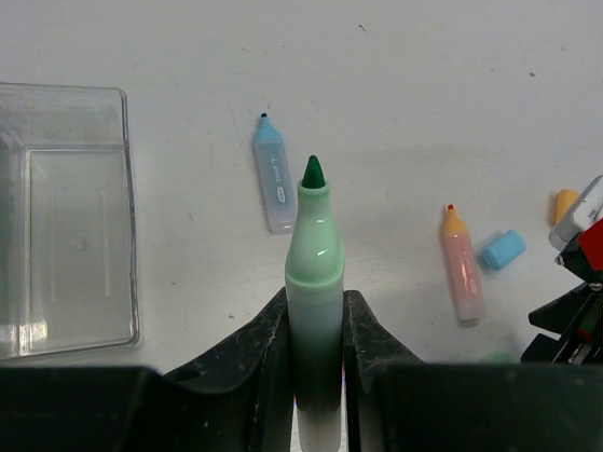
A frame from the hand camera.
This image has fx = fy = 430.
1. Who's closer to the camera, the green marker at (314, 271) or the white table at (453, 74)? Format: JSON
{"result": "green marker"}
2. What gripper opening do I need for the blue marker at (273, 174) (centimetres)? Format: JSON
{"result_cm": 2.5}
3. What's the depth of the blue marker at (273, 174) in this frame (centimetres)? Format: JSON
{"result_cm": 33.8}
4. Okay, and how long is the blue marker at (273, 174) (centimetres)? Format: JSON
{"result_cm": 10.4}
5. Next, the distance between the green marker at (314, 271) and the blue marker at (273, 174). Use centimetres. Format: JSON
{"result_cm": 25.2}
